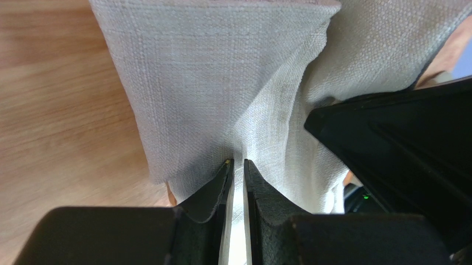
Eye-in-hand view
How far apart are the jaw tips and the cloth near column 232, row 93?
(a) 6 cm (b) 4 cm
(a) 6 cm
